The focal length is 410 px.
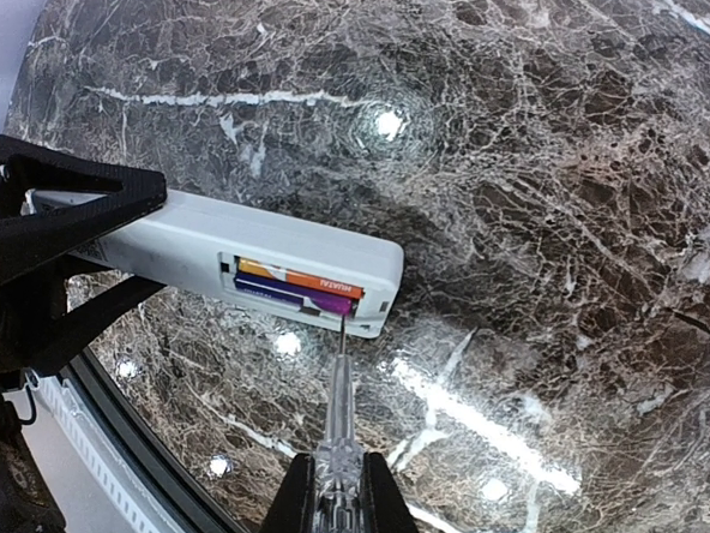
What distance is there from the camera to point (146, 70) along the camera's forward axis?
0.759ft

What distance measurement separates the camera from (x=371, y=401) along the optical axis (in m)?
0.17

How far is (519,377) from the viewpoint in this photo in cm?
14.1

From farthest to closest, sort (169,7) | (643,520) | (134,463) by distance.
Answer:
(134,463)
(169,7)
(643,520)

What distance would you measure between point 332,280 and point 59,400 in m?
0.35

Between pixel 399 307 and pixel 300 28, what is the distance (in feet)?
0.46

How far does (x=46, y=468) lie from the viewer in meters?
0.36

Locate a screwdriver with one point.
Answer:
(340, 418)

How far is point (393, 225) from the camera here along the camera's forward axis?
0.529 ft

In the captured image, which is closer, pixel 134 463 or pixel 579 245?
pixel 579 245

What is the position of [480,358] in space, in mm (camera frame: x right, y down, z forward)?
(47, 35, 148)

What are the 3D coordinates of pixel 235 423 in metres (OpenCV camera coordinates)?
(-0.064, 0.085, 0.205)

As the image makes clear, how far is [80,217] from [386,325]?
0.12m

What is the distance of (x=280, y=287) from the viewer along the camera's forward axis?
5.59 inches

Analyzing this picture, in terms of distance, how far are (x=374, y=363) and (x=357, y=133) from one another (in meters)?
0.10

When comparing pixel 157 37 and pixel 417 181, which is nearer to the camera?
pixel 417 181

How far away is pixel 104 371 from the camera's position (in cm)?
26.7

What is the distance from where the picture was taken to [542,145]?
134mm
